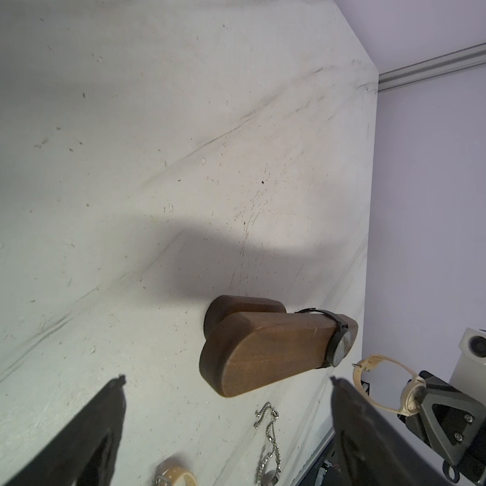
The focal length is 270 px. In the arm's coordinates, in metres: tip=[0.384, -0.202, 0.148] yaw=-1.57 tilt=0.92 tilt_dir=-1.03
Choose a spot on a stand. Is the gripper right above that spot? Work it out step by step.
Stand: at (269, 349)
Going straight down, the gripper lands at: (85, 315)
Gap right in the image ~ 0.089 m
Gap up in the image ~ -0.026 m
Image right, in the arm's axes = (cos(yaw), sin(yaw)) = (cos(-1.57), sin(-1.57)) = (0.001, -1.000)
Image up, in the arm's axes = (-sin(yaw), cos(yaw)) = (1.000, 0.001)
Move = gap right * image right + gap up * image up = 0.089 * (0.001, -1.000) + (-0.026) * (1.000, 0.001) = (-0.026, -0.089) m
Goal = tip + move = (0.384, -0.202) + (-0.026, -0.089) = (0.358, -0.291) m
Distance to move = sqrt((-0.026)**2 + (-0.089)**2) = 0.093 m
Lined up (within 0.02 m)? 0.093 >= 0.02, so no
